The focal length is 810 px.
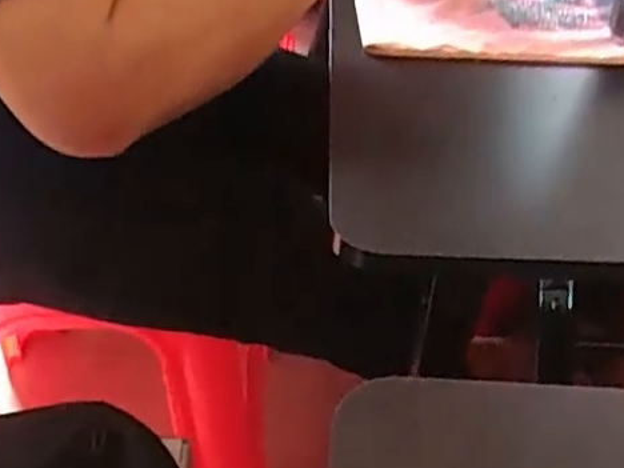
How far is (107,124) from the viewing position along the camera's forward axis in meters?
0.535

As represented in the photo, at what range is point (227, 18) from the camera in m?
0.492

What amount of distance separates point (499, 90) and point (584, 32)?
10.2 cm

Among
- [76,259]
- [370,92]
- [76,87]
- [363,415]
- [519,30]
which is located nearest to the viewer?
[363,415]

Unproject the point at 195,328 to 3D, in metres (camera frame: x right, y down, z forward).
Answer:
(-0.110, 0.090, 0.784)

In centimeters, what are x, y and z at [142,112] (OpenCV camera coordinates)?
(-10.8, -7.8, 53.0)

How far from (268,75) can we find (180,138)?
81mm

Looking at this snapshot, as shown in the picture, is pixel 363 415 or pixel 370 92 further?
pixel 370 92

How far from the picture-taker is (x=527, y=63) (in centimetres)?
62.3

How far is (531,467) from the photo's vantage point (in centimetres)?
33.9

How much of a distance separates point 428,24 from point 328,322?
286 mm

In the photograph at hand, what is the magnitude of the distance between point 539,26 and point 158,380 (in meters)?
0.870

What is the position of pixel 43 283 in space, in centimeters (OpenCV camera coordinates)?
(-24.3, 4.4, 75.8)

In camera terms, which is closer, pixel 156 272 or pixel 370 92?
pixel 370 92

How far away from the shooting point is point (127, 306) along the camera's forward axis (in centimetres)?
77.2

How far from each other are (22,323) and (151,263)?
252 millimetres

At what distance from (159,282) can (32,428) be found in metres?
0.164

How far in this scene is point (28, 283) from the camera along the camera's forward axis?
0.759 meters

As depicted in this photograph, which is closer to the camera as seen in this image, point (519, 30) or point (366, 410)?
point (366, 410)

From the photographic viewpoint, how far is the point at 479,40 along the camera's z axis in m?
0.628

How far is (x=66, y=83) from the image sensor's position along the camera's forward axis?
514 mm

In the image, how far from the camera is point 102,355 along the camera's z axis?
1316 millimetres

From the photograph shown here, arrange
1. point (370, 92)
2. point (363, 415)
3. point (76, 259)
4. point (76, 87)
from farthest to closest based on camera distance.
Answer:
point (76, 259)
point (370, 92)
point (76, 87)
point (363, 415)
